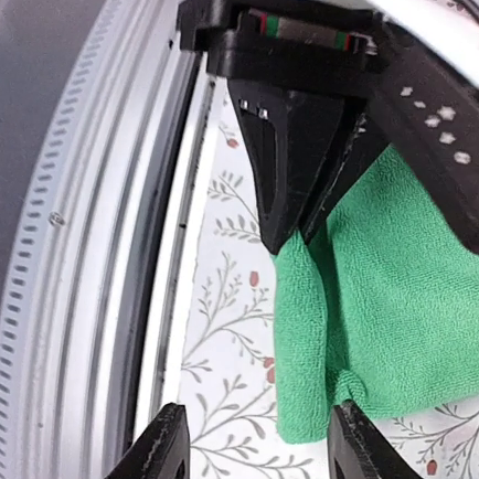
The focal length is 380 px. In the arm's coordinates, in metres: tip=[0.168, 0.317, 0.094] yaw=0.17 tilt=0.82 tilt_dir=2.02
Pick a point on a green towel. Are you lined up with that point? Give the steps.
Green towel: at (400, 322)
Spot straight below the gripper: (296, 395)
Error right in the image: about 0.046 m
Error up in the image: about 0.029 m
Image right, in the arm's axes = (cos(yaw), sin(yaw)) = (cos(0.17), sin(0.17)) = (0.986, 0.169)
Image up, in the arm's axes = (-sin(yaw), cos(yaw)) = (-0.169, 0.986)
Move = error right * image right + error up * image up = 0.046 * (0.986, 0.169) + 0.029 * (-0.169, 0.986) = (0.040, 0.036) m
New position = tip + move = (0.168, 0.317) + (0.040, 0.036) = (0.208, 0.353) m
Distance to move = sqrt(0.040^2 + 0.036^2) = 0.054 m
Lined up (within 0.02 m)? 0.054 >= 0.02, so no
